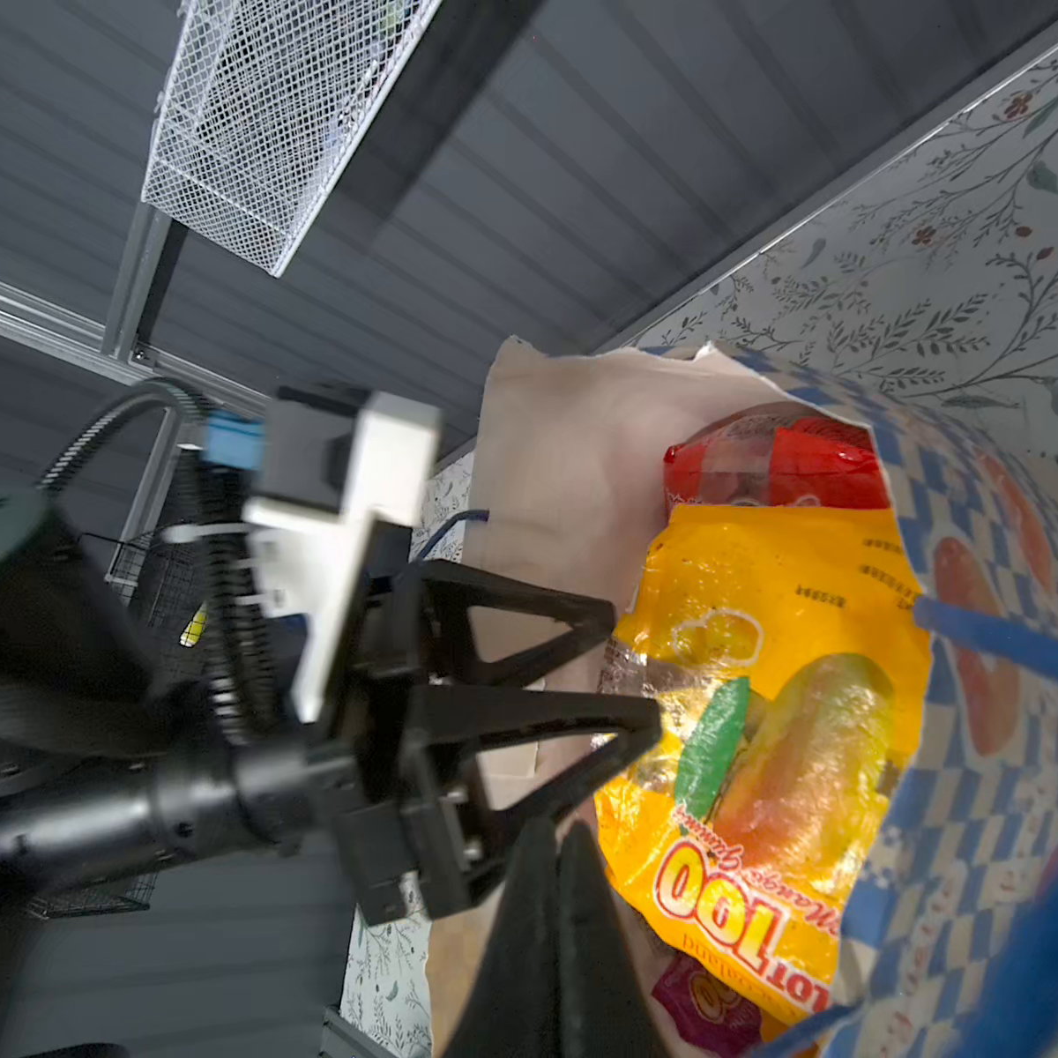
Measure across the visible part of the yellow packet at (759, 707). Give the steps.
True size ≈ 16.4 cm
Edges: (676, 947), (828, 509)
Size in pixels = sqrt((828 - 676)^2 + (947 - 509)^2) = 464 px
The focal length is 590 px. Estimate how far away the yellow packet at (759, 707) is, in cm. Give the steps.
Distance = focal length * true size / size in pixels = 590 * 16.4 / 464 = 20.9 cm
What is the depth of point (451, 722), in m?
0.166
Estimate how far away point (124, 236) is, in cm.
65.3
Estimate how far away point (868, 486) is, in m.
0.240
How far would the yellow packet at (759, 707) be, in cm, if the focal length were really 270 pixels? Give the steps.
Distance = focal length * true size / size in pixels = 270 * 16.4 / 464 = 9.5 cm
